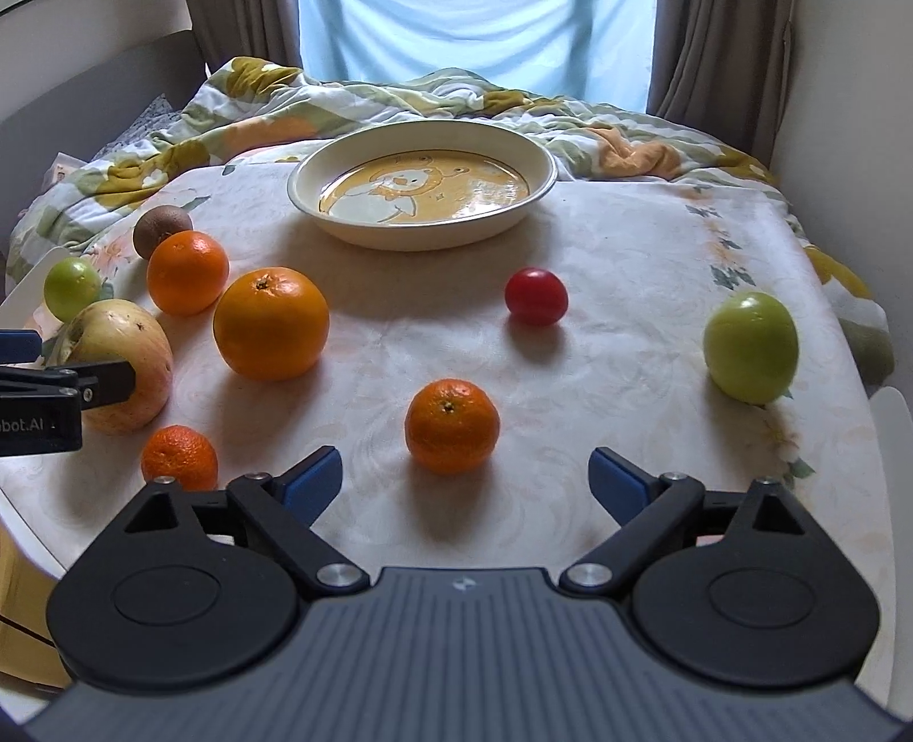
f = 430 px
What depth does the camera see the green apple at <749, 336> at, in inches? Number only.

6.4

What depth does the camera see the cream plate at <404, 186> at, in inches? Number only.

12.4

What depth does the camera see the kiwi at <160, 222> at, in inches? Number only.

9.9

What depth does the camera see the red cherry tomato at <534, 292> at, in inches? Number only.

8.2

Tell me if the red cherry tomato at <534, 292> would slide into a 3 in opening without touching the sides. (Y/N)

Y

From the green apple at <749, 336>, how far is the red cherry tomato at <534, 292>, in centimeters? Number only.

10.8

